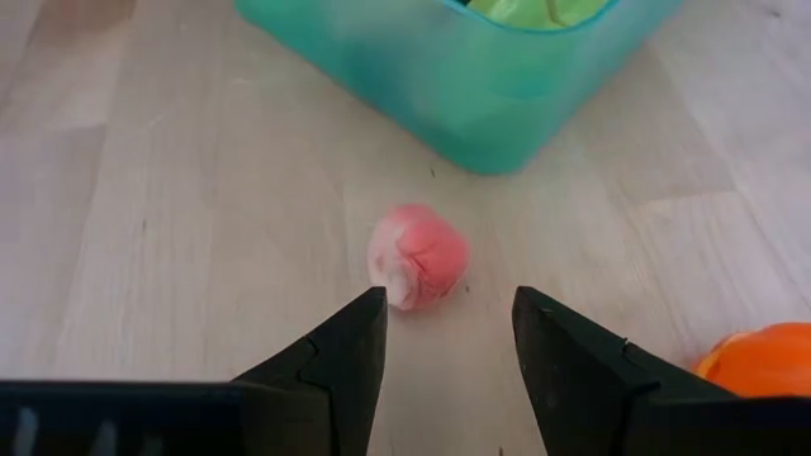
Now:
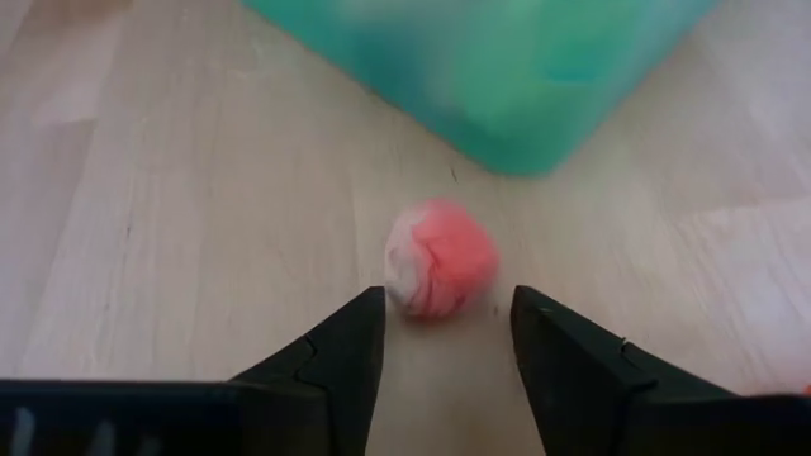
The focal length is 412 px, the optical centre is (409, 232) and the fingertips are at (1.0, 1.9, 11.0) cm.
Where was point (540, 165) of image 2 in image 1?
[507, 166]
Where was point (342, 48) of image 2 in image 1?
[335, 61]
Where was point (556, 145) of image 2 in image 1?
[520, 148]
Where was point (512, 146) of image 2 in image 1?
[482, 150]
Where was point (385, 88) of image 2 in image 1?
[373, 97]
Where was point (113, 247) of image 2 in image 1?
[130, 244]
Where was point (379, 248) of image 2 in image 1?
[366, 242]
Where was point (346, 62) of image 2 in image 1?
[338, 73]
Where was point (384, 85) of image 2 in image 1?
[372, 95]
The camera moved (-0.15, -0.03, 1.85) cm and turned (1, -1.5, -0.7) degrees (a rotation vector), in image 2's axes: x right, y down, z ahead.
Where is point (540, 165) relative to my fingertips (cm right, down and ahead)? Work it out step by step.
Same point in image 1: (507, 166)
Lens distortion: small
Without the rotation = (507, 166) rotated by (-1, 1.5, 0.7) degrees = (519, 174)
Shift in x = 519 - 540 = -21 px
Pixels from centre = 519 - 409 = 110 px
Depth = (focal length * move right - pixels from centre * move ahead) / shift = (412 * (-0.15) - 110 * 1.85) / (-21) = (-61.8 - 203.5) / (-21) = -265.3 / (-21) = 12.6 cm
Right of the camera = (x - centre x) * depth / focal length = (540 - 409) * 12.6 / 412 = 4.0 cm
Down from the camera = (y - centre y) * depth / focal length = (165 - 232) * 12.6 / 412 = -2.0 cm
From the fingertips = (right, down, depth) - fingertips = (4.0, -2.0, 12.6) - (1.0, 1.9, 11.0) = (3.0, -3.9, 1.6) cm
Would closing now pinch that exact spot? no
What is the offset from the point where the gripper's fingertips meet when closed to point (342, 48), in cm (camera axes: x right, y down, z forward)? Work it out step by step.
Same point in image 1: (335, 61)
Lens distortion: small
Without the rotation = (335, 61) rotated by (-1, 1.5, 0.7) degrees = (349, 69)
Shift in y = 69 - 48 = 21 px
Pixels from centre = 69 - 232 = -163 px
Depth = (focal length * move down - pixels from centre * move ahead) / shift = (412 * (-0.03) - (-163) * 1.85) / 21 = (-12.36 - (-301.55)) / 21 = 289.19 / 21 = 13.8 cm
Right of the camera = (x - centre x) * depth / focal length = (342 - 409) * 13.8 / 412 = -2.2 cm
Down from the camera = (y - centre y) * depth / focal length = (48 - 232) * 13.8 / 412 = -6.2 cm
From the fingertips = (right, down, depth) - fingertips = (-2.2, -6.2, 13.8) - (1.0, 1.9, 11.0) = (-3.2, -8.1, 2.8) cm
Would closing now pinch that exact spot? no
